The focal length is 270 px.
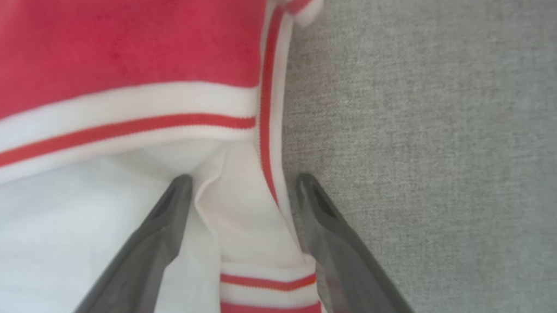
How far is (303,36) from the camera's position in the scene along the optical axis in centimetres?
9.0

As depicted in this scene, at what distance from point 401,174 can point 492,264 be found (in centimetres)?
5.0

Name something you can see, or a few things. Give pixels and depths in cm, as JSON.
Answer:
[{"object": "striped hem", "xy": [267, 123], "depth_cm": 8.9}]

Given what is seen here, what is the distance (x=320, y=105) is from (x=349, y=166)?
0.076ft

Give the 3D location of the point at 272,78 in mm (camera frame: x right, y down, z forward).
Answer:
(-2, -25, 88)

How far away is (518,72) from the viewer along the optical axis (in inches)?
3.66

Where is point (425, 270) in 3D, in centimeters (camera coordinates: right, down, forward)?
(5.4, 4.2, 9.9)

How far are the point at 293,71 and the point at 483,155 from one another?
71mm

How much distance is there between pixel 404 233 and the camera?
0.098m

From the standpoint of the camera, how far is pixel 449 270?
0.100m

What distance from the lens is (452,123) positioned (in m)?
0.094

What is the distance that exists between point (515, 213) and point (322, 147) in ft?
0.239

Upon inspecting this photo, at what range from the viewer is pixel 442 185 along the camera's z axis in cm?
9.6

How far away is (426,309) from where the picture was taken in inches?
3.98

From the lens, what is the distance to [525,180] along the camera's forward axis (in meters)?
0.097
